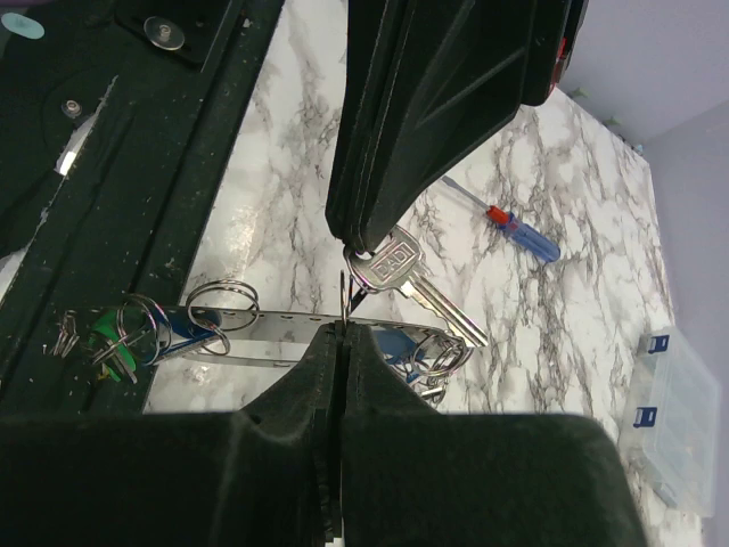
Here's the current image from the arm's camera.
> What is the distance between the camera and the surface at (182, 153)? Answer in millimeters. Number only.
349
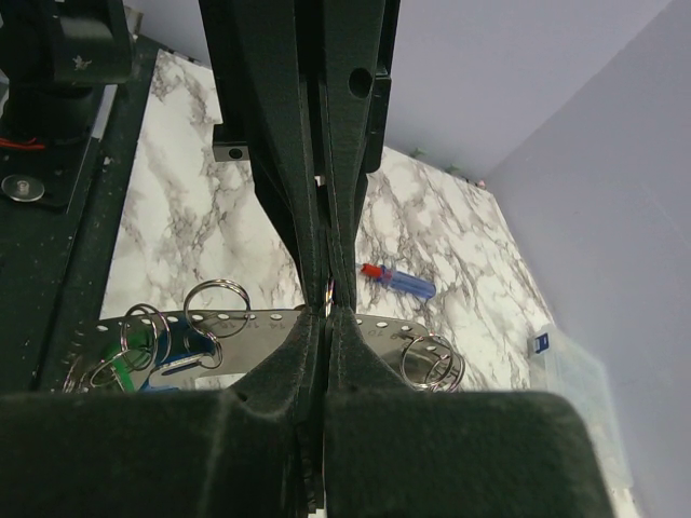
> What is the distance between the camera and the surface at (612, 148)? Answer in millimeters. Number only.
745
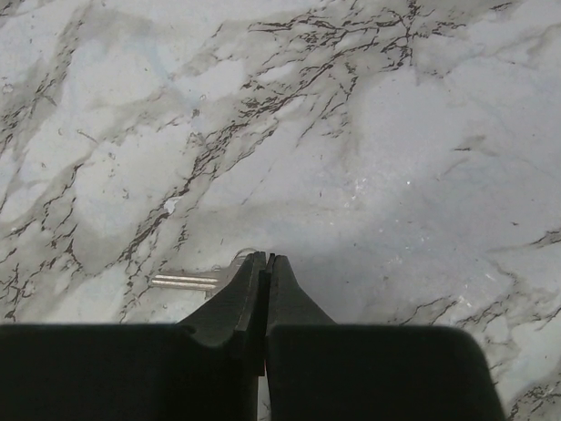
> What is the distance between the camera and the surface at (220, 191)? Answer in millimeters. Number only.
164
